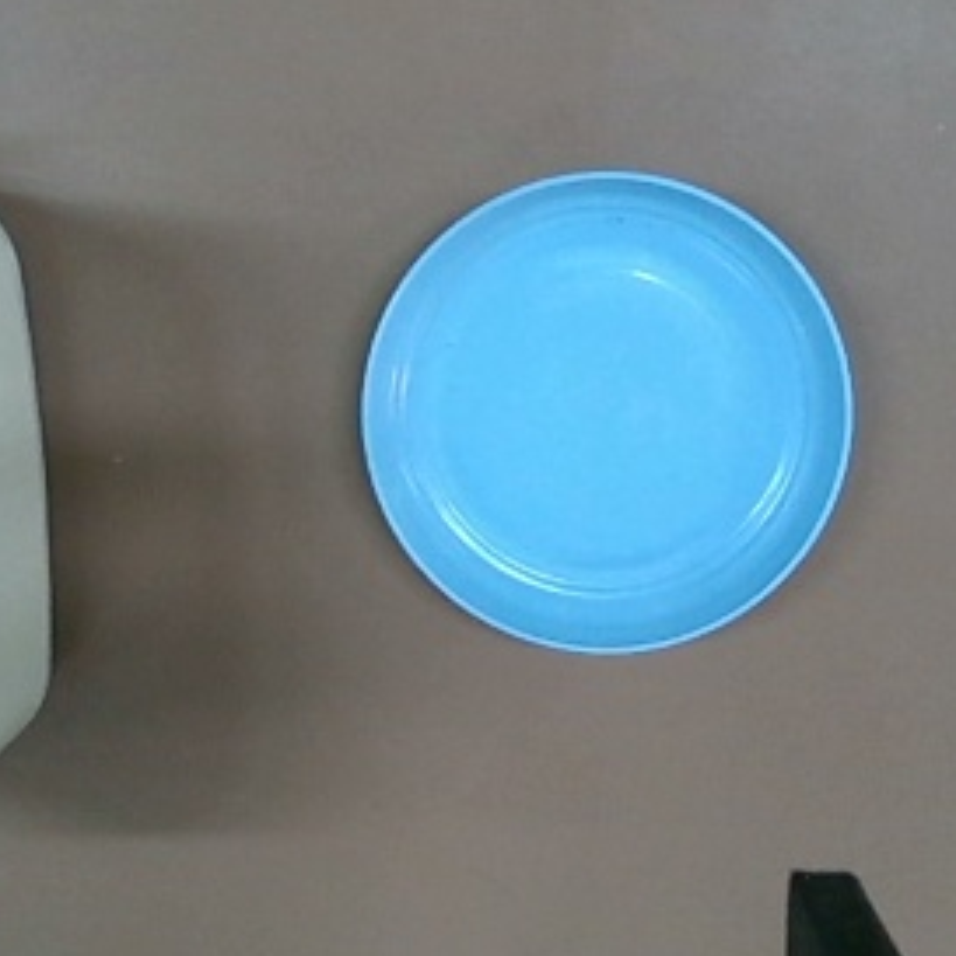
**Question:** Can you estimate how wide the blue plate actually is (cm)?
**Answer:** 19.9 cm

